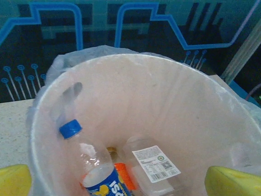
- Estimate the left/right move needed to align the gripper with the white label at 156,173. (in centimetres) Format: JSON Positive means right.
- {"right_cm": 7.0}
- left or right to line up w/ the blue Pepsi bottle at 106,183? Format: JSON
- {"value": "left"}
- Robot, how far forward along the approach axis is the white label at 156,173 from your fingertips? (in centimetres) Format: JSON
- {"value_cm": 16.6}
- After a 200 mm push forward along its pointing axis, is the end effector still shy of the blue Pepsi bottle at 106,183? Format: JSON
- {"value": false}
